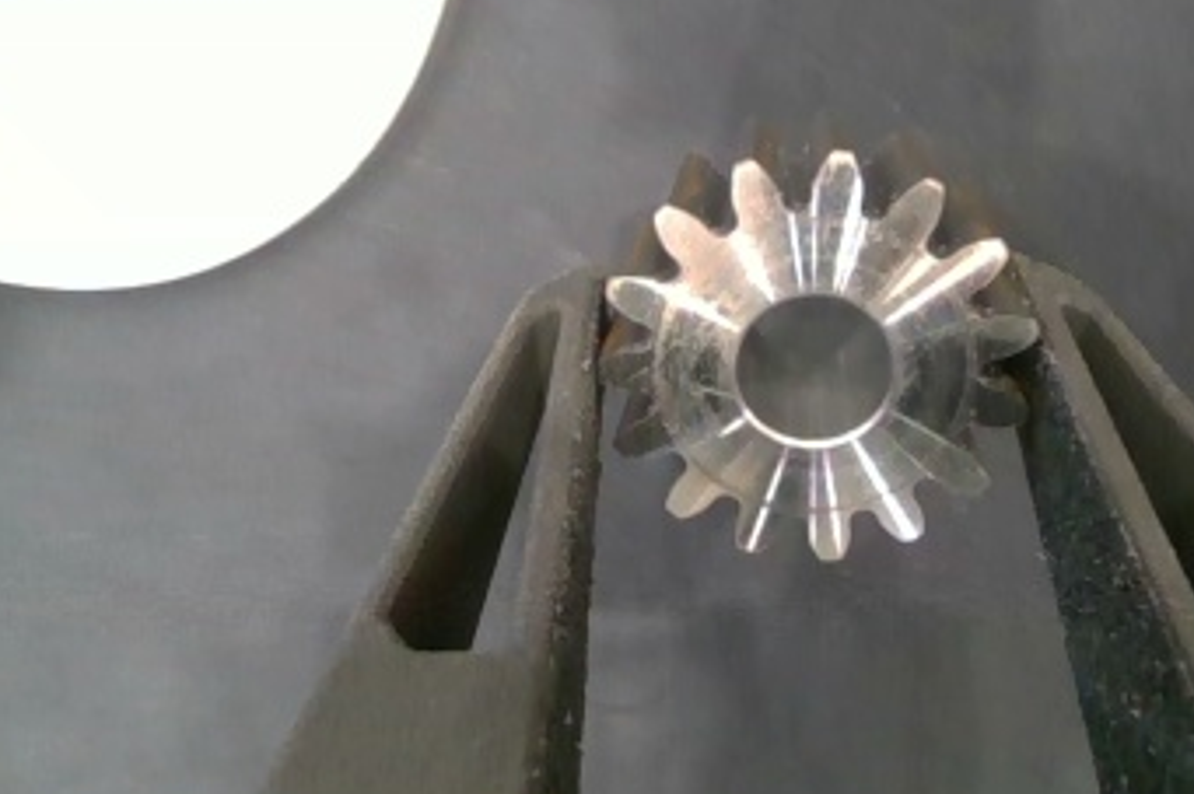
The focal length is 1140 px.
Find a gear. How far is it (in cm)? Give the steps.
Location: (817, 351)
Edges: (607, 287), (979, 411)
Apparent size = √((979 - 607)² + (411 - 287)²) = 392 px
Real size ≈ 3.8 cm
Depth = focal length · real size / apparent size = 1140 · 3.8 / 392 = 11.1 cm
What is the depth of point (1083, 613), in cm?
9.3
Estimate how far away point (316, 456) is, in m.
0.193
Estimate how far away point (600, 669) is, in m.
0.198
